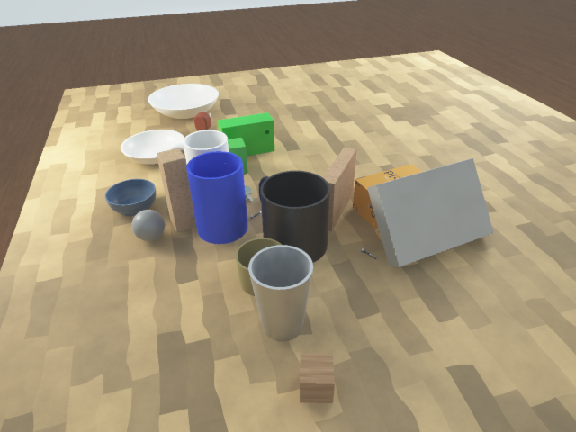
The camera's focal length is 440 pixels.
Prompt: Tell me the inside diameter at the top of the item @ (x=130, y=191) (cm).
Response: 7 cm.

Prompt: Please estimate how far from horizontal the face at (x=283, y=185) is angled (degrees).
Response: 90 degrees.

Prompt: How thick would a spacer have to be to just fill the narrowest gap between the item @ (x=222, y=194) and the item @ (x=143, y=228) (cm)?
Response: 4 cm.

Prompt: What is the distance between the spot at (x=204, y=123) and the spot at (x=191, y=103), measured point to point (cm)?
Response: 16 cm.

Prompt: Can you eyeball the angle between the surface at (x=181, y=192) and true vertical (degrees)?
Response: 0 degrees.

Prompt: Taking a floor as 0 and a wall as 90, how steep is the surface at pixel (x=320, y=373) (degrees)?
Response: 0 degrees.

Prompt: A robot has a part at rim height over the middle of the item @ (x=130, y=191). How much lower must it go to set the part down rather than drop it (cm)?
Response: 3 cm.

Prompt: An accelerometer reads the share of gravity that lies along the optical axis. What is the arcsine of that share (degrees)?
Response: 36 degrees.

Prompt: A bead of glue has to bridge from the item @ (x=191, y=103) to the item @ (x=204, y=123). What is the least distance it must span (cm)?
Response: 1 cm.

